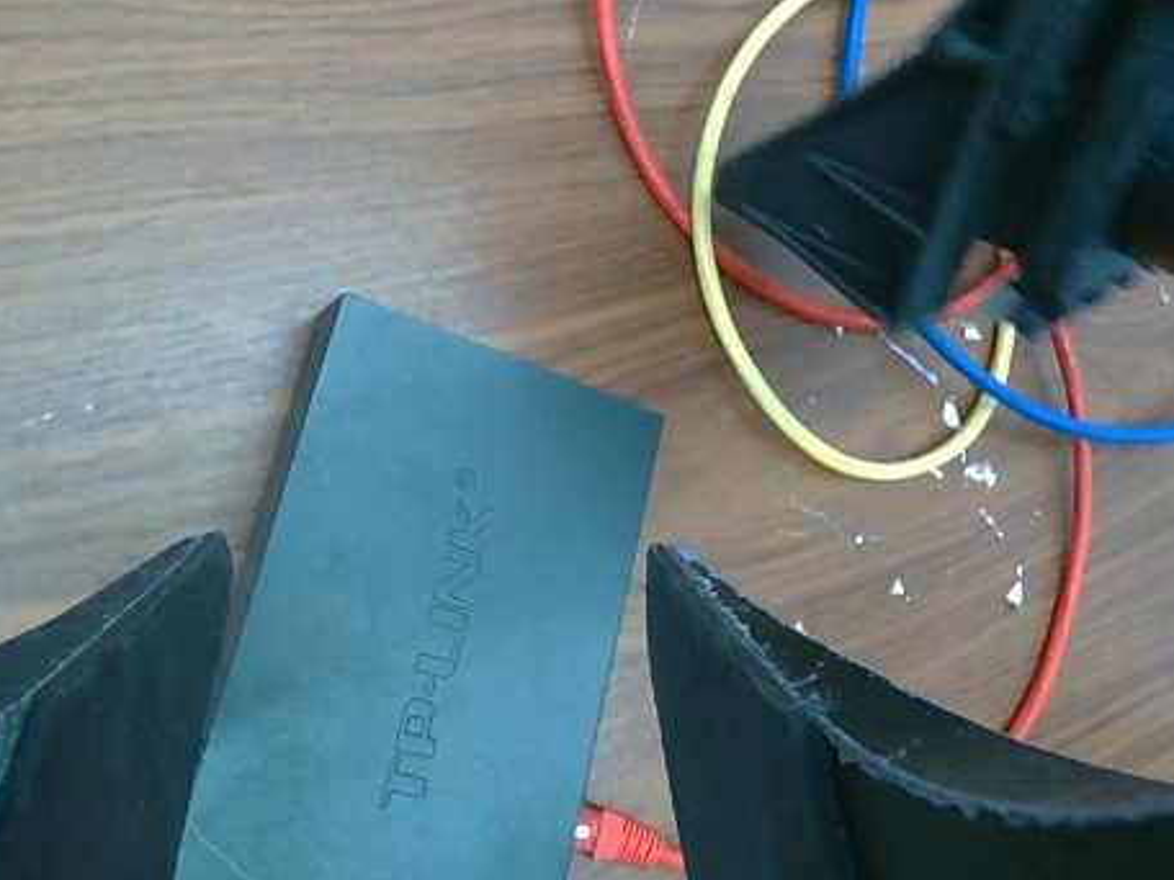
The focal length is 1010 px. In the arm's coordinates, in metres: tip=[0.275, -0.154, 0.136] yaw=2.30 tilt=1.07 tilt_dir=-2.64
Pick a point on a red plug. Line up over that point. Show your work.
Red plug: pixel (614, 837)
Where the gripper would land: (291, 571)
Error right in the image ≈ 0.093 m
Error up in the image ≈ -0.071 m
Image right, in the arm's axes = (cos(yaw), sin(yaw)) = (cos(2.30), sin(2.30)) = (-0.666, 0.746)
Image up, in the arm's axes = (-sin(yaw), cos(yaw)) = (-0.746, -0.666)
Move = error right × image right + error up × image up = 0.093 × (-0.666, 0.746) + (-0.071) × (-0.746, -0.666) = (-0.009, 0.117) m
New position = tip + move = (0.275, -0.154) + (-0.009, 0.117) = (0.266, -0.037) m
Length of the move = √((-0.009)² + 0.117²) = 0.117 m
Lined up to begin with (within 0.02 m)? 0.117 ≥ 0.02, so no
